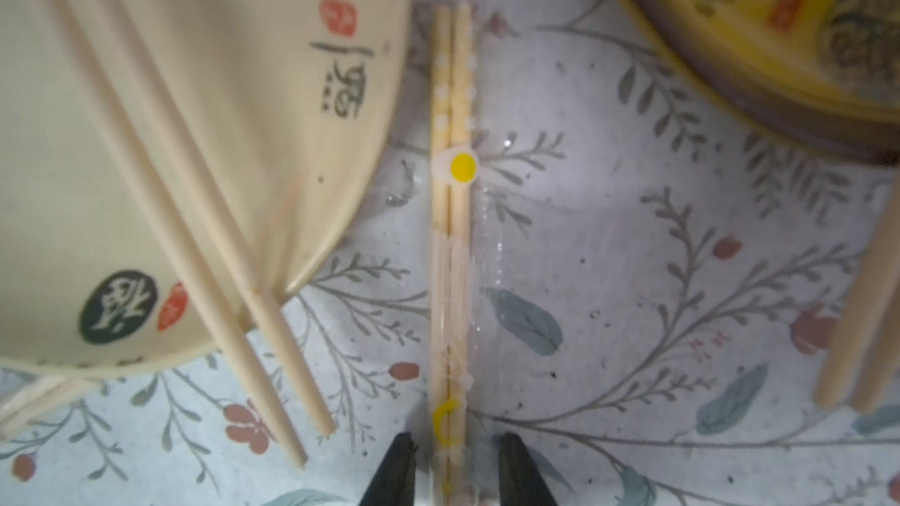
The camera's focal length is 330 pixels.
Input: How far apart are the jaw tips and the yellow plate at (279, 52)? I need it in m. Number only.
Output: 0.104
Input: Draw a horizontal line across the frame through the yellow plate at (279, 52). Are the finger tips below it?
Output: yes
